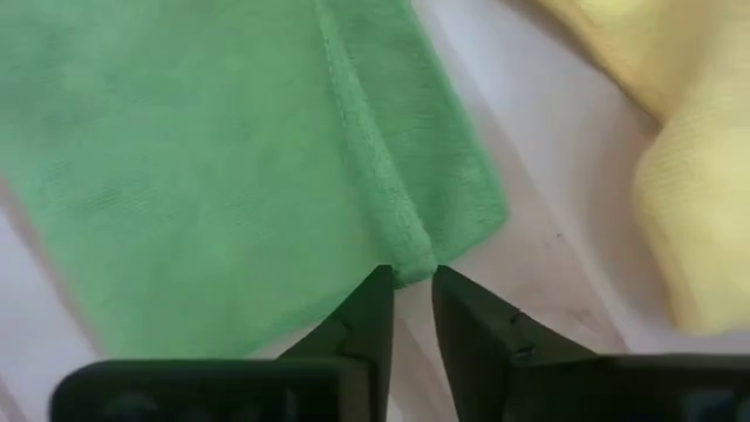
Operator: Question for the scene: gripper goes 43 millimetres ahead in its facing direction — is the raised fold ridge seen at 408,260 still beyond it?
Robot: no
